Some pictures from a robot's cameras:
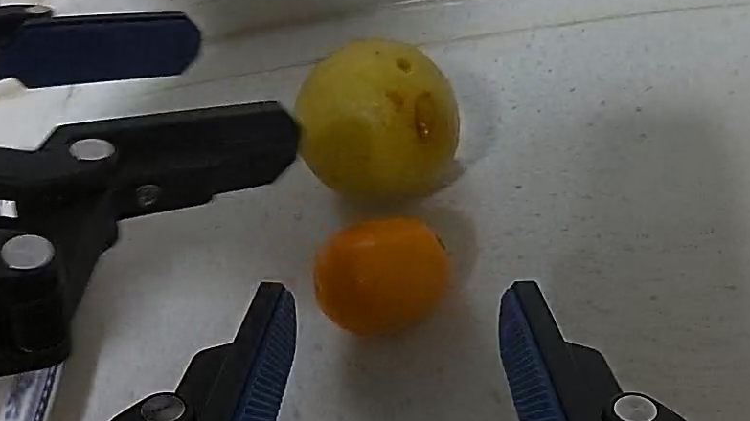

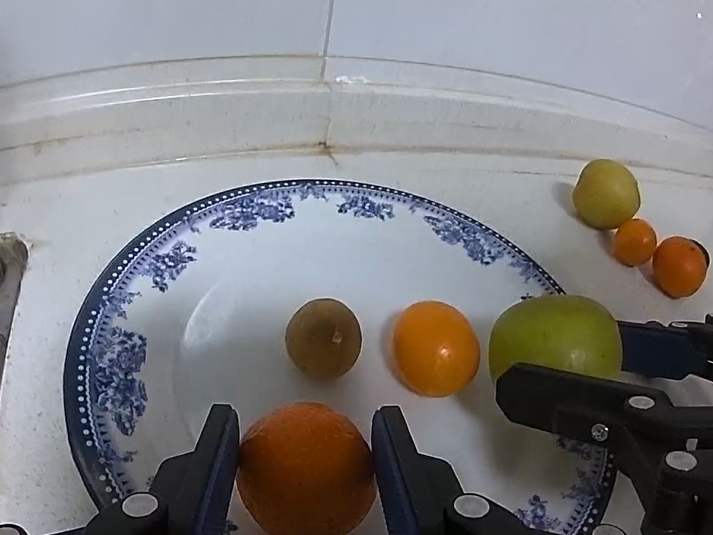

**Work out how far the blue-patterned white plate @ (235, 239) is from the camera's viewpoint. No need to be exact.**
8 inches.

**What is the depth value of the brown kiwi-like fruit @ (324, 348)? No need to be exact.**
6 inches.

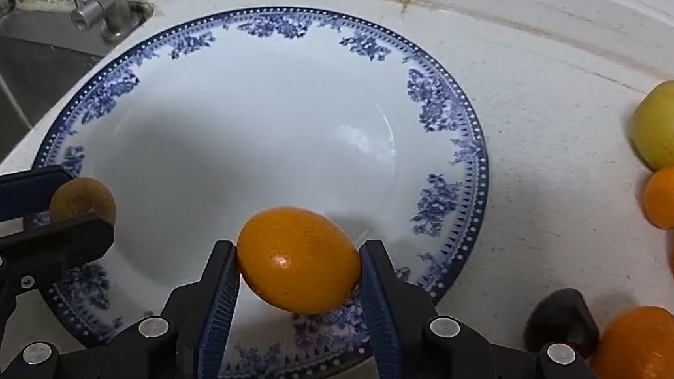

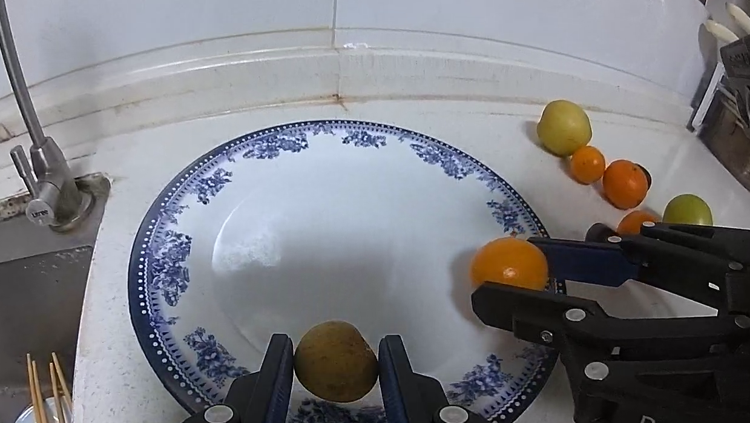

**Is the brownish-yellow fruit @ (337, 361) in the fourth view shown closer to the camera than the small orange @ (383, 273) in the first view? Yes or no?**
Yes.

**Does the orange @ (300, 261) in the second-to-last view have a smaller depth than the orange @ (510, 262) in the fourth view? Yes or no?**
Yes.

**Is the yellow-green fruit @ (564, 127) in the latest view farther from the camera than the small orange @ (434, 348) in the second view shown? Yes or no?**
Yes.

